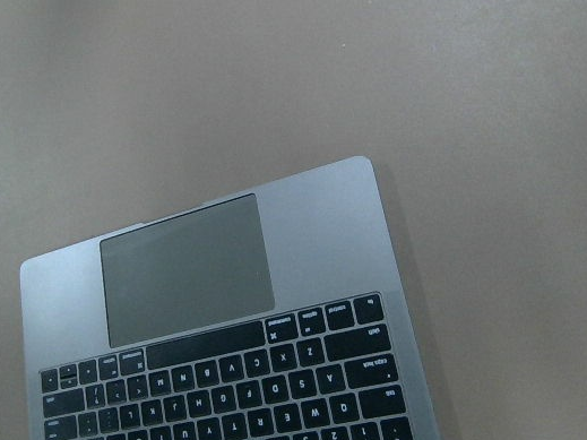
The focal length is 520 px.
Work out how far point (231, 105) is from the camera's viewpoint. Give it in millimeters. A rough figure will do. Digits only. 405
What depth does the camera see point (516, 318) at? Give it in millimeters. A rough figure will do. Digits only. 309
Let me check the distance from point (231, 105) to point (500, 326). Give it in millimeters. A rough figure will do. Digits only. 247
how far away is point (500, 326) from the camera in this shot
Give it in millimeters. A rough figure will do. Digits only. 311
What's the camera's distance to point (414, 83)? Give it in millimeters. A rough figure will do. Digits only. 359
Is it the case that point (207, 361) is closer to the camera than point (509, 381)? No
